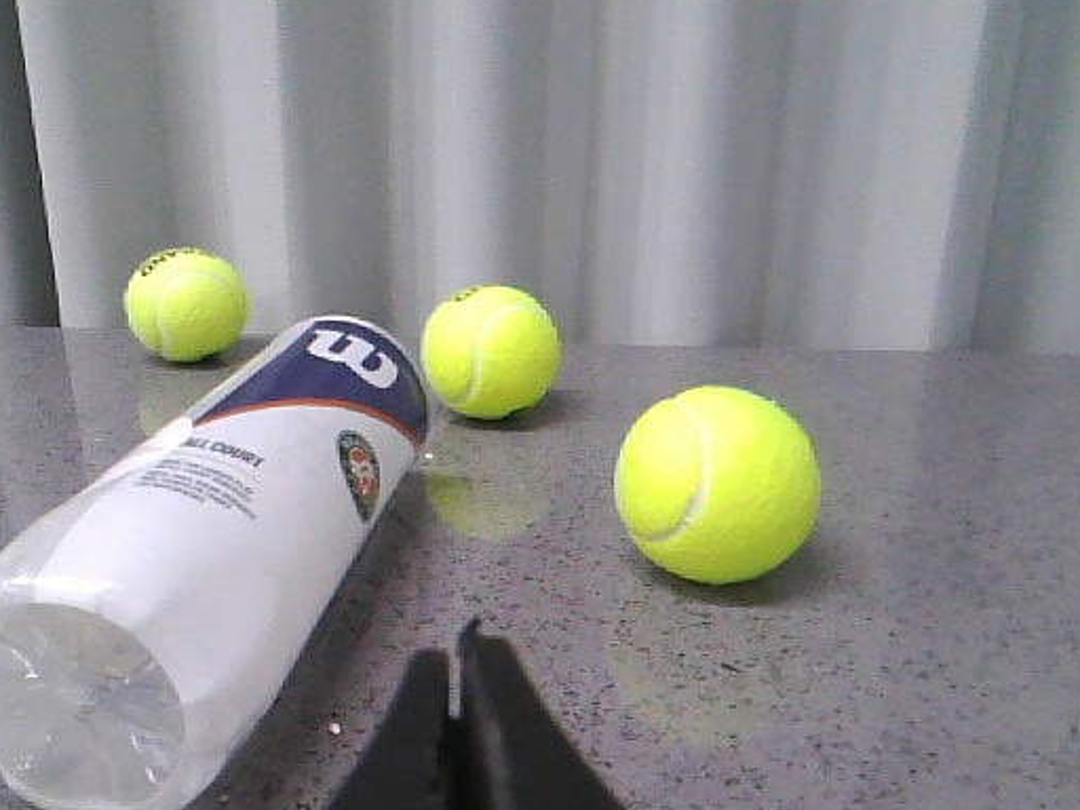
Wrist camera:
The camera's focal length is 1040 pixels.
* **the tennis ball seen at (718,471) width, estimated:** 7 cm
